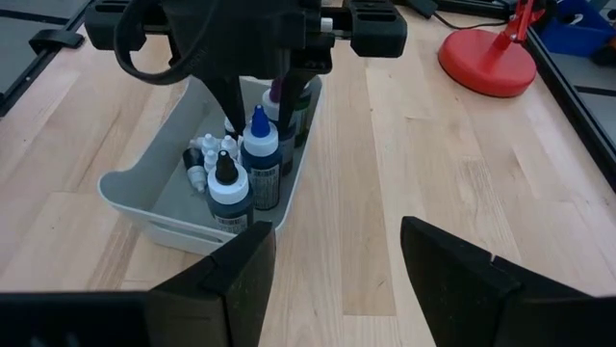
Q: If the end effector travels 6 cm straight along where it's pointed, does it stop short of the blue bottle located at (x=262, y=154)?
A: Yes.
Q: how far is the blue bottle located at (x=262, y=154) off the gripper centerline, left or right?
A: Left by 4.7 cm.
